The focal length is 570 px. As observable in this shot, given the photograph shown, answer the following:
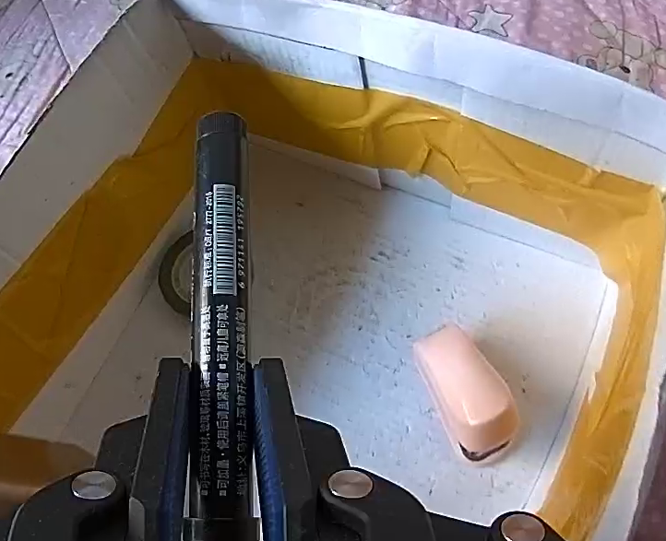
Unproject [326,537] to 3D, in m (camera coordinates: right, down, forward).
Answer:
(0.000, 0.039, 0.076)

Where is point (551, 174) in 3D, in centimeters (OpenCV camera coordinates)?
(8.7, -3.6, 21.1)

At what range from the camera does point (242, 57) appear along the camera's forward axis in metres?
0.234

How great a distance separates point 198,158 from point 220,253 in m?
0.030

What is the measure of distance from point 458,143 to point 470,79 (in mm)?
43

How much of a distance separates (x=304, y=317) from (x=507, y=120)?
13.2cm

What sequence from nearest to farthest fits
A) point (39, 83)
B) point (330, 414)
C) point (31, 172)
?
point (31, 172)
point (330, 414)
point (39, 83)

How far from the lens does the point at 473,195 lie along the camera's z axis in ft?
0.823

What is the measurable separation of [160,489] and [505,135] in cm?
17.6

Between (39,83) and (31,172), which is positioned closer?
(31,172)

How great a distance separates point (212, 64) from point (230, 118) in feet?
0.396

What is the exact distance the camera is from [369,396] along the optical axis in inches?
9.96

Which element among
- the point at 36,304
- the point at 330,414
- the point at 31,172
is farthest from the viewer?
the point at 330,414

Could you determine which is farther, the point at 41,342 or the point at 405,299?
the point at 405,299

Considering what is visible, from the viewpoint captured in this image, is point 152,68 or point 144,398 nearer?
point 152,68

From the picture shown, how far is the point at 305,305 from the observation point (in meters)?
0.273

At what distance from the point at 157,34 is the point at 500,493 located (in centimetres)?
24.8

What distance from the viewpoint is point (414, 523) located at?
77 millimetres

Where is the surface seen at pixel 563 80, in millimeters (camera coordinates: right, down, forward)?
(76, -58, 164)

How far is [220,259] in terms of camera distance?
0.127 m

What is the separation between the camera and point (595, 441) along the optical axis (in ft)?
0.592

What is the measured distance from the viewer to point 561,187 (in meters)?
0.214

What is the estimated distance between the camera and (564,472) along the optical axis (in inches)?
7.78
